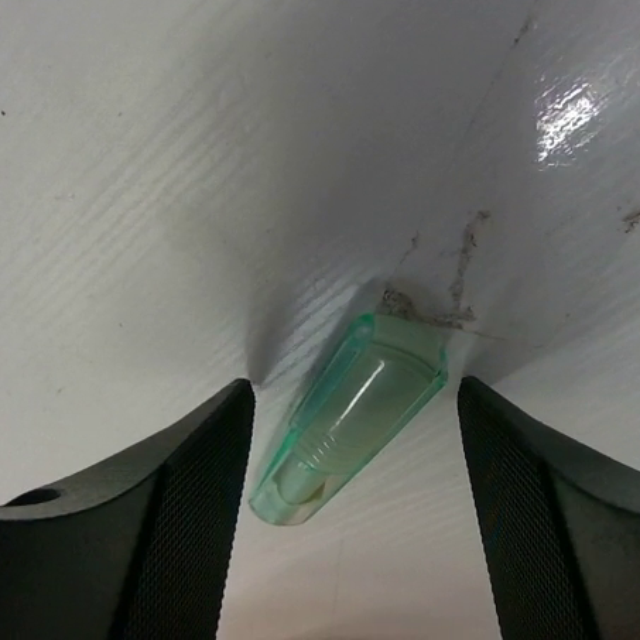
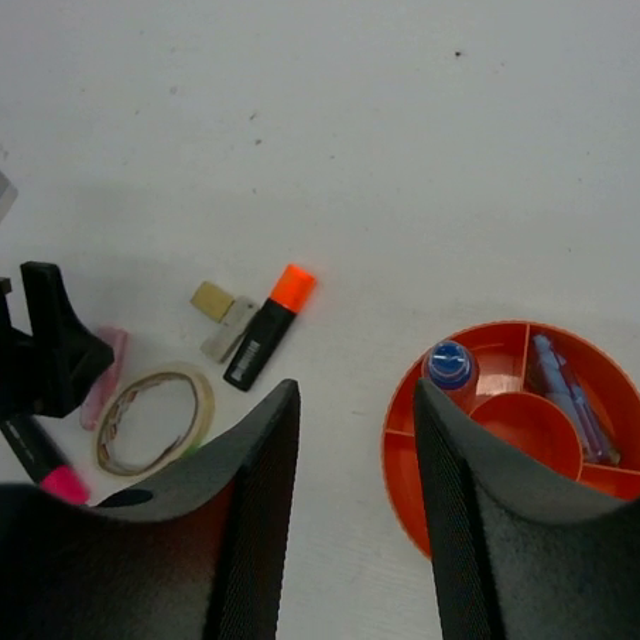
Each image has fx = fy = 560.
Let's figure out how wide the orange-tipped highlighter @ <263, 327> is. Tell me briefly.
1.1 inches or so.
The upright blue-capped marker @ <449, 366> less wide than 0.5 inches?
No.
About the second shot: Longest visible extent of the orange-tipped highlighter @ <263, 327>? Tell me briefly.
Estimated 4.1 inches.
